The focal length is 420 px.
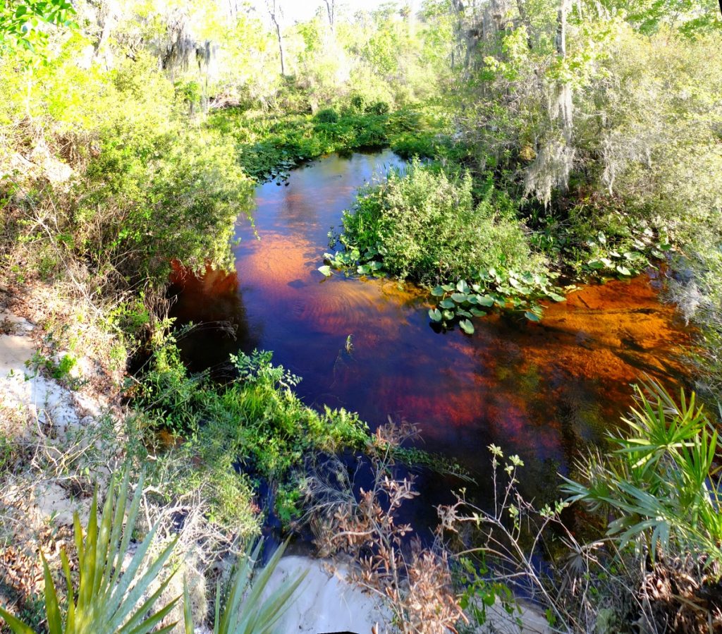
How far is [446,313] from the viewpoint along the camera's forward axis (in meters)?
8.04

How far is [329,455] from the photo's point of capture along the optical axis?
199 inches

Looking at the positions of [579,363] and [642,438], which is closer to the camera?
[642,438]

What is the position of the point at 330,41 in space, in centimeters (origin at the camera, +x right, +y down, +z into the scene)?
(-200, -1794, 2741)

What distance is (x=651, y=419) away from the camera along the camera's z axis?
3146mm

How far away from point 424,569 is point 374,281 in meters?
6.93

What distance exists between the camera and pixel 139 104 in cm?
711

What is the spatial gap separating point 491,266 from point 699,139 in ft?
16.0

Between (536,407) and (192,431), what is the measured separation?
15.3 feet

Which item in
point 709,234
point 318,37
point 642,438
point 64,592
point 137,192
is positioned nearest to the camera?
point 64,592

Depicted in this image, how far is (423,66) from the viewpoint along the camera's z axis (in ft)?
77.6

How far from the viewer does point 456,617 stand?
246cm

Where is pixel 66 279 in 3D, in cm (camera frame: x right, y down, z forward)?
(-405, -51, 580)

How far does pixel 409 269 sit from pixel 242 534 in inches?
259

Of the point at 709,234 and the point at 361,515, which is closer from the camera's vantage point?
the point at 361,515

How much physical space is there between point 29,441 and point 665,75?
501 inches

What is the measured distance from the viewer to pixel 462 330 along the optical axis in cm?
777

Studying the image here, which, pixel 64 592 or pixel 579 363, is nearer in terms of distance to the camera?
pixel 64 592

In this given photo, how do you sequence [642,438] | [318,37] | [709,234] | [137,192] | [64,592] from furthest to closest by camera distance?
[318,37] > [709,234] > [137,192] > [642,438] > [64,592]

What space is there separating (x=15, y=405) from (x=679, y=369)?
851 cm

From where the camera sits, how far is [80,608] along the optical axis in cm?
155

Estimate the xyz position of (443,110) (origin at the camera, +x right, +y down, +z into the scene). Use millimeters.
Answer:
(2389, -6008, 12250)

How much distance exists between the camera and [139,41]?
1188cm
